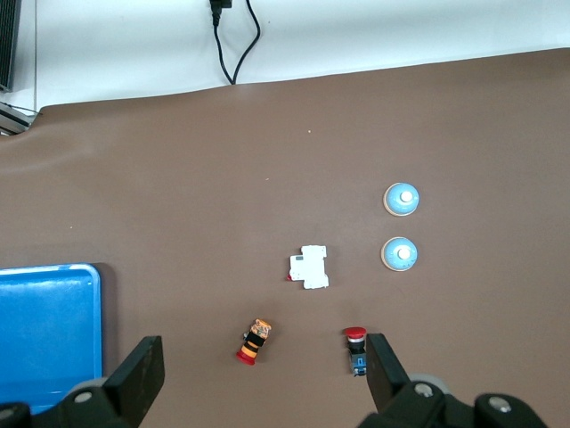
What's the distance to the surface at column 49, row 276 from the camera position? (in cm) Format: JSON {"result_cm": 66.1}
what depth is the surface at column 45, row 220 at
(in cm) Format: JSON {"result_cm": 68.8}
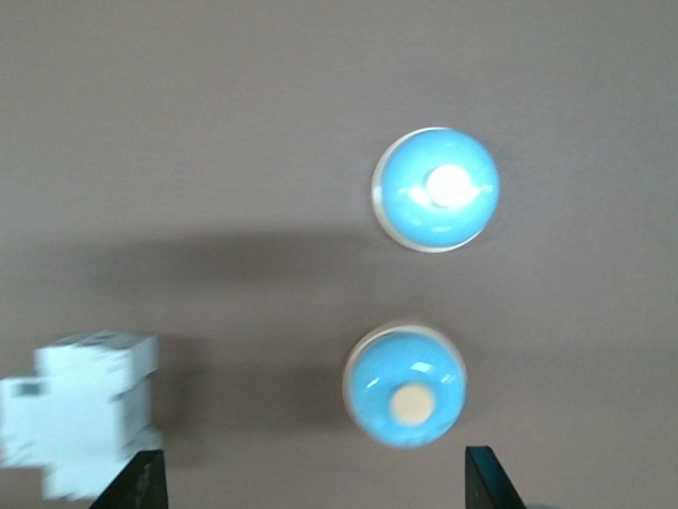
What's the distance to the surface at column 50, row 368 from the camera position? (in cm) Format: JSON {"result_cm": 24.8}
what depth is the surface at column 539, row 266 at
(in cm) Format: JSON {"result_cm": 27.5}
